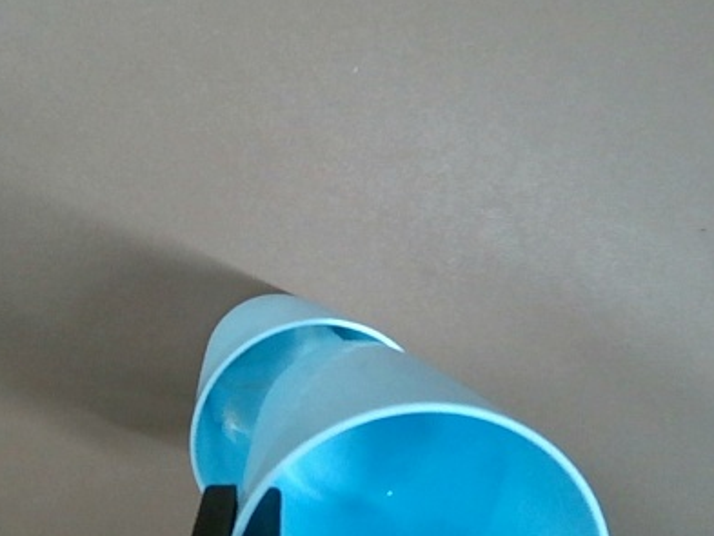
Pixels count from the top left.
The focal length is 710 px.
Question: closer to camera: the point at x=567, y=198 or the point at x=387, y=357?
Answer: point at x=387, y=357

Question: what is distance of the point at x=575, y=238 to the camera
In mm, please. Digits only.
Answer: 316

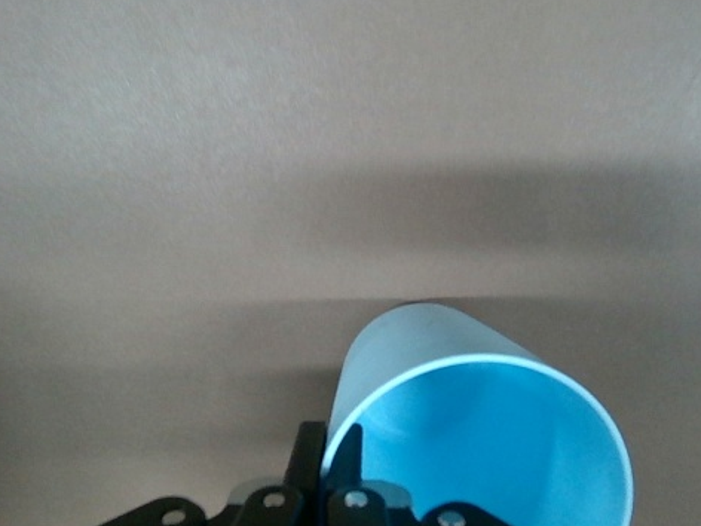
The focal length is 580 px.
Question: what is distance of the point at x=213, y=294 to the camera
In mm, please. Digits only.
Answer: 218

